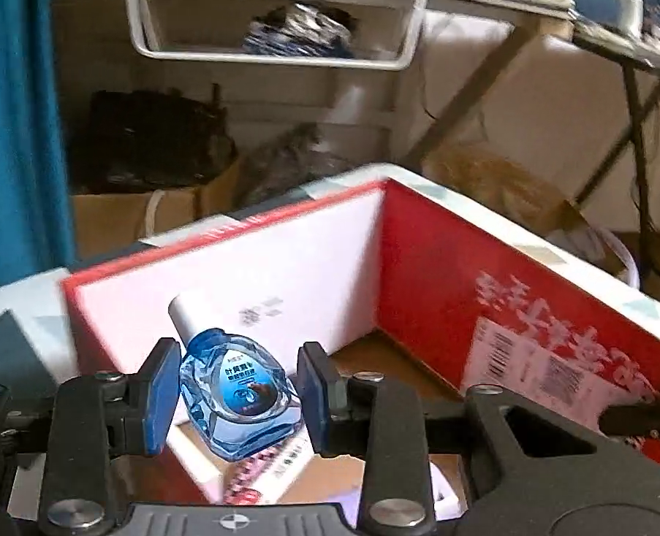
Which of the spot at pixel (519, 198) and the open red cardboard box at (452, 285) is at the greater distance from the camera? The spot at pixel (519, 198).
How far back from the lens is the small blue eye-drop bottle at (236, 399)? 13.5 centimetres.
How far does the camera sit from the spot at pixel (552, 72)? 126.8 centimetres.
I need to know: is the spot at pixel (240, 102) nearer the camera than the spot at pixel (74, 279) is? No.
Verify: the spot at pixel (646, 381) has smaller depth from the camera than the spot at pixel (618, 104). Yes.
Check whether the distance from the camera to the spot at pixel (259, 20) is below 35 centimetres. No.
